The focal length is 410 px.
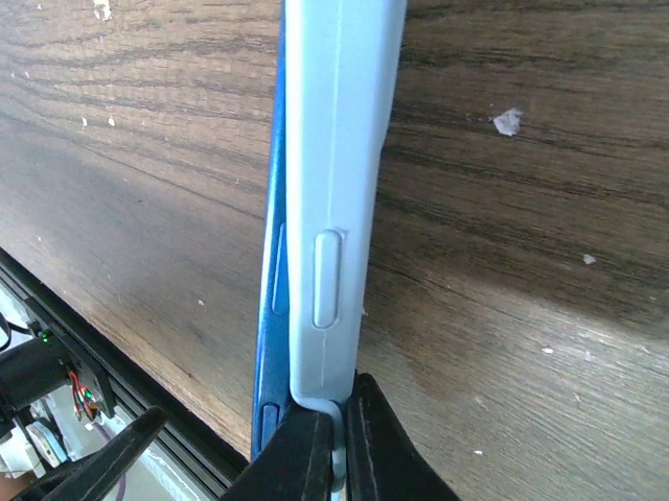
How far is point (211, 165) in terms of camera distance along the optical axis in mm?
164

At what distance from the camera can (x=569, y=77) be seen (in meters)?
0.08

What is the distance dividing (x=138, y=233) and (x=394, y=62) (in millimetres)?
219

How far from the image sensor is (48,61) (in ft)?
0.73

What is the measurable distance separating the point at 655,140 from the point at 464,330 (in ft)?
0.21

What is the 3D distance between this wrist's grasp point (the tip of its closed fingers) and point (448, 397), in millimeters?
52

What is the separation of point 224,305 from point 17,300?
495mm

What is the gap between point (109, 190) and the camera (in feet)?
0.78

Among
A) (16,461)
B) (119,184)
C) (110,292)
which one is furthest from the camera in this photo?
(16,461)

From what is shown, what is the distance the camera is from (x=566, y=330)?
0.10 m

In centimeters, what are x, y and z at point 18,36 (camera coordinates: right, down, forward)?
(-18.4, -12.6, 23.7)

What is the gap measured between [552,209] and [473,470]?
95mm

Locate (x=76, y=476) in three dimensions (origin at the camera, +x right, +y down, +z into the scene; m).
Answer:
(-0.063, 0.056, 0.099)

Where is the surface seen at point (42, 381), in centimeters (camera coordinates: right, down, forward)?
(-30.8, 13.9, 42.7)

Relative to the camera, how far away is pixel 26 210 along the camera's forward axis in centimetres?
36.7

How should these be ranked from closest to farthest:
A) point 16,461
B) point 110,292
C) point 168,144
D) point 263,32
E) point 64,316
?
1. point 263,32
2. point 168,144
3. point 110,292
4. point 64,316
5. point 16,461

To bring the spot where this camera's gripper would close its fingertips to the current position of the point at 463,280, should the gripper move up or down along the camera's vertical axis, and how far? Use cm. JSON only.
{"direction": "up", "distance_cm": 2.6}

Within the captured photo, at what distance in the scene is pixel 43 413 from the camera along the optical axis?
2.760 feet

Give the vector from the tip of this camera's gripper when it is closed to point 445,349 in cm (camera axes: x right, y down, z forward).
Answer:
(3.3, -0.4, 2.9)

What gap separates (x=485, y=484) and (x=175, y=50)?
190 mm

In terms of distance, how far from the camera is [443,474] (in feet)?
0.48

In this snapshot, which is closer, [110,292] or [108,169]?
[108,169]

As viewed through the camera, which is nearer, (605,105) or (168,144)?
(605,105)

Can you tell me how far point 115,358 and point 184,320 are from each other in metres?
0.20

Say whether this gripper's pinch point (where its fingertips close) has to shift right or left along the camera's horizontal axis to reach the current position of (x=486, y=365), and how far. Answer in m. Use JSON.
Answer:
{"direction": "right", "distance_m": 0.043}

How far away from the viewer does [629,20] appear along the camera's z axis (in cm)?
7.1

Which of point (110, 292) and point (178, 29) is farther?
point (110, 292)
